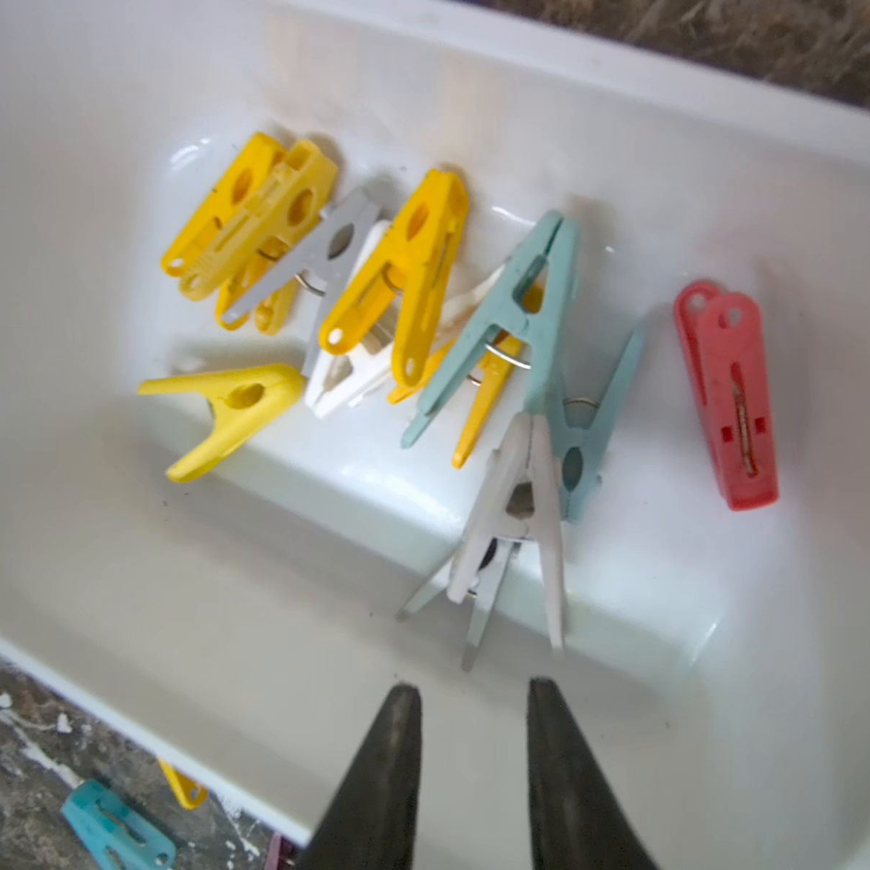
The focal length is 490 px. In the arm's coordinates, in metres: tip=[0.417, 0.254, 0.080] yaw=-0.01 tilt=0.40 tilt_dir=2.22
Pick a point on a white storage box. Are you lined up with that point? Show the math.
White storage box: at (804, 644)
Going straight down, the gripper lands at: (523, 568)
Gap right in the picture ≈ 0.070 m
Gap up in the picture ≈ 0.001 m
Picture right, in the arm's axes = (cos(yaw), sin(yaw)) = (cos(-0.01), sin(-0.01)) = (1.000, -0.010)
Picture up, in the arm's axes = (-sin(yaw), cos(yaw)) = (0.010, 1.000)
Move = gap right × picture right + gap up × picture up = 0.070 × (1.000, -0.010) + 0.001 × (0.010, 1.000) = (0.070, 0.000) m
New position = tip + move = (0.417, 0.254) + (0.070, 0.000) = (0.487, 0.254) m
Distance to move = √(0.070² + 0.000²) = 0.070 m
Lined up (within 0.02 m)? 0.070 ≥ 0.02, so no
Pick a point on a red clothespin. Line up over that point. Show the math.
Red clothespin: at (717, 318)
Going straight down, the gripper lands at: (523, 568)
Gap right in the picture ≈ 0.045 m
Gap up in the picture ≈ 0.071 m
Picture right, in the arm's axes = (cos(yaw), sin(yaw)) = (cos(-0.01), sin(-0.01)) = (1.000, -0.010)
Picture up, in the arm's axes = (-sin(yaw), cos(yaw)) = (0.010, 1.000)
Move = gap right × picture right + gap up × picture up = 0.045 × (1.000, -0.010) + 0.071 × (0.010, 1.000) = (0.046, 0.071) m
New position = tip + move = (0.417, 0.254) + (0.046, 0.071) = (0.463, 0.325) m
Distance to move = √(0.046² + 0.071²) = 0.085 m
Already lined up (within 0.02 m)? 0.085 ≥ 0.02, so no
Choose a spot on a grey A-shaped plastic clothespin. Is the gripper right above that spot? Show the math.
Grey A-shaped plastic clothespin: at (321, 258)
Going straight down, the gripper lands at: (523, 568)
Gap right in the picture ≈ -0.059 m
Gap up in the picture ≈ 0.088 m
Picture right, in the arm's axes = (cos(yaw), sin(yaw)) = (cos(-0.01), sin(-0.01)) = (1.000, -0.010)
Picture up, in the arm's axes = (-sin(yaw), cos(yaw)) = (0.010, 1.000)
Move = gap right × picture right + gap up × picture up = -0.059 × (1.000, -0.010) + 0.088 × (0.010, 1.000) = (-0.058, 0.089) m
New position = tip + move = (0.417, 0.254) + (-0.058, 0.089) = (0.359, 0.343) m
Distance to move = √((-0.058)² + 0.089²) = 0.106 m
Lined up (within 0.02 m)? 0.106 ≥ 0.02, so no
